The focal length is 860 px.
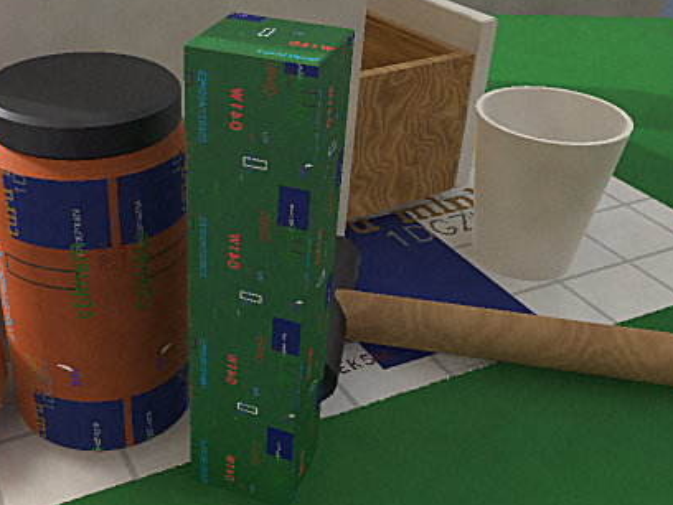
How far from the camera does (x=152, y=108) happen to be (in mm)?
294

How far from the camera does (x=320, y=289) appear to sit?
31.1cm

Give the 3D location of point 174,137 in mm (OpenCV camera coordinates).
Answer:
(-60, -42, 312)

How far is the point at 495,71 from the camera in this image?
80.6cm

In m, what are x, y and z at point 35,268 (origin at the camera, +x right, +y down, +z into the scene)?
(-0.110, 0.006, 0.305)

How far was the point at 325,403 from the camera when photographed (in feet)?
1.307

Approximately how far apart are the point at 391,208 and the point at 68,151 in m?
0.309

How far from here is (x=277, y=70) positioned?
250mm

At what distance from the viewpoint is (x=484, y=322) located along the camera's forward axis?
1.387 ft

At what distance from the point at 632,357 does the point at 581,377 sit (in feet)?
0.089

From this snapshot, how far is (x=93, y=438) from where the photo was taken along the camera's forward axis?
0.347 metres

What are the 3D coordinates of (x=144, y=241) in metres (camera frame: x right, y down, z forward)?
(-0.071, -0.004, 0.310)

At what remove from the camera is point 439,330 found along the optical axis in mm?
422

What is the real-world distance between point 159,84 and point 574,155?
232 millimetres

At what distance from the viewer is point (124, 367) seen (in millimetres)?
333
